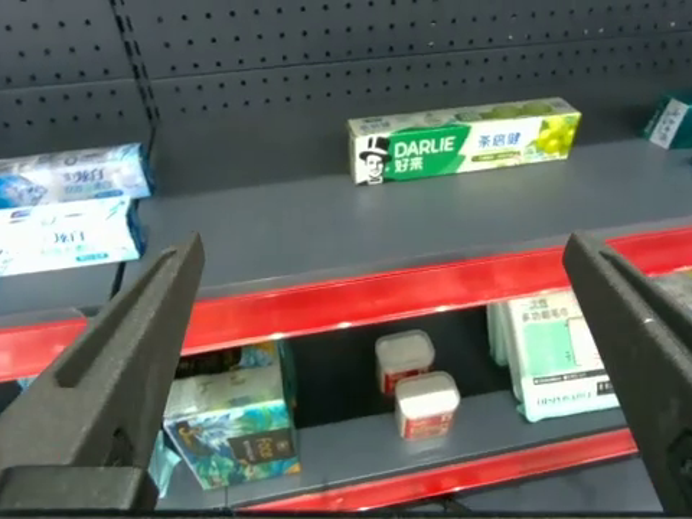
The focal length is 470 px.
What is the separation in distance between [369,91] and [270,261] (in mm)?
313

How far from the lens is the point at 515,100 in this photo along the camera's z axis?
582 millimetres

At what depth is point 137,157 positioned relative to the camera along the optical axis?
429mm

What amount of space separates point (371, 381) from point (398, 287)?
431 millimetres

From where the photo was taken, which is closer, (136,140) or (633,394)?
(633,394)

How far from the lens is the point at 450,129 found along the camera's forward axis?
42.8 cm

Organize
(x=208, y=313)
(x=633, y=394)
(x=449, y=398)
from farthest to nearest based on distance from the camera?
(x=449, y=398)
(x=208, y=313)
(x=633, y=394)

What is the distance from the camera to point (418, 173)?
1.469 feet

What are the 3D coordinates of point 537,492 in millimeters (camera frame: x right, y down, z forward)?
(420, 512, 1018)

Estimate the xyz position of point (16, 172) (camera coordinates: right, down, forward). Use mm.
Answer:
(-296, -78, 426)

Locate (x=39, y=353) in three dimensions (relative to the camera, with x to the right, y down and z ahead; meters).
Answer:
(-0.233, 0.072, 0.359)

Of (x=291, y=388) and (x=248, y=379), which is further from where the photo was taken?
(x=291, y=388)

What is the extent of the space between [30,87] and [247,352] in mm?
380

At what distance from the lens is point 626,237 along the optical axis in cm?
38.4

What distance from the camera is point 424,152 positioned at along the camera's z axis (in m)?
0.436

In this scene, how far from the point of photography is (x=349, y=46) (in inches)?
21.52

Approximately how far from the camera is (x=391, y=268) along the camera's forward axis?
0.365 m

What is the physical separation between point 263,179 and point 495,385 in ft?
1.675

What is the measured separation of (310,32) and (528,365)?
545 mm

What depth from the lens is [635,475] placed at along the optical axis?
1028mm

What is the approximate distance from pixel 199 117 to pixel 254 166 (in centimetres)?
13.9

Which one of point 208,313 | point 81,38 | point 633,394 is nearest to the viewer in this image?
point 633,394

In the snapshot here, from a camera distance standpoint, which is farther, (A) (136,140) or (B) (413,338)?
(B) (413,338)
